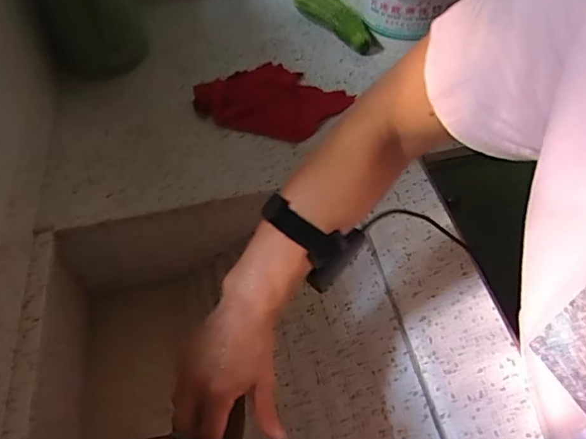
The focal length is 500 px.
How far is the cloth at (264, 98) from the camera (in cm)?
82.7
